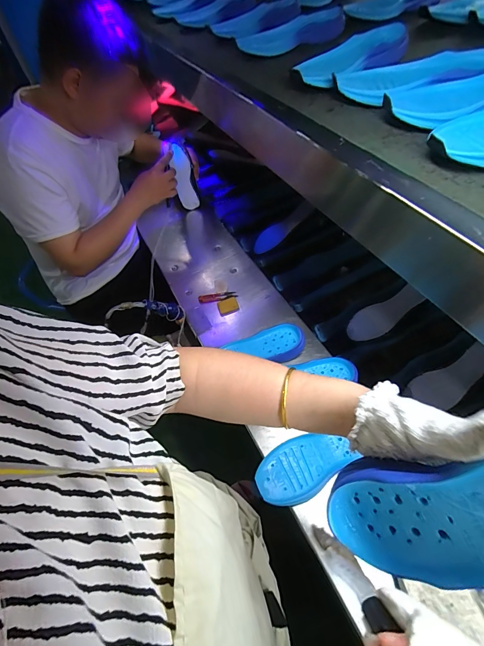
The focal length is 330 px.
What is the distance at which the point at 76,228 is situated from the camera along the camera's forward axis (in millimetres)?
832

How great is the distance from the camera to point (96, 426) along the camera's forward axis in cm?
22.9

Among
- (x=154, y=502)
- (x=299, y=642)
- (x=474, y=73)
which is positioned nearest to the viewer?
(x=154, y=502)

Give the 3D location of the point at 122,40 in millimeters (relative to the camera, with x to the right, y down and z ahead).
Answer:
(-258, -605, 661)

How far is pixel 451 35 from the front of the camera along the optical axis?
701 millimetres

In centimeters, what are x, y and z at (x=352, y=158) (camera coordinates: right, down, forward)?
(14.3, -21.6, 42.4)

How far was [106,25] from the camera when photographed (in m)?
0.624

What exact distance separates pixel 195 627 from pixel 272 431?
47.8 cm

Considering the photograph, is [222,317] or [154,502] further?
[222,317]

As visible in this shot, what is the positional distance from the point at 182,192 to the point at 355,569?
0.943m

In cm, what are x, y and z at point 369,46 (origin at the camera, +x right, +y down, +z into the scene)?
(23.1, -50.4, 58.1)

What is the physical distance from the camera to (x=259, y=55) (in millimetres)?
706

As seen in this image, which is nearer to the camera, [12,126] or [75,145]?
[12,126]

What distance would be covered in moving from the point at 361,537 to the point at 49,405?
0.271 meters

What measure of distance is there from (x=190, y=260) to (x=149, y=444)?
0.796 meters

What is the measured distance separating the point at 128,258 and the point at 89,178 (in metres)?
0.265

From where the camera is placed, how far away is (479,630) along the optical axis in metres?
0.476

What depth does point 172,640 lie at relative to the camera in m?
0.189

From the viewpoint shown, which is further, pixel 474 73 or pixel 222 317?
pixel 222 317

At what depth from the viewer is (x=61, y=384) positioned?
0.223 m

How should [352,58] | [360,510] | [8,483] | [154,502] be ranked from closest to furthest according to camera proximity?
[8,483]
[154,502]
[360,510]
[352,58]

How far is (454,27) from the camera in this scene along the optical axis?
27.23 inches

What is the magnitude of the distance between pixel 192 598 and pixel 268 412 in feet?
0.515
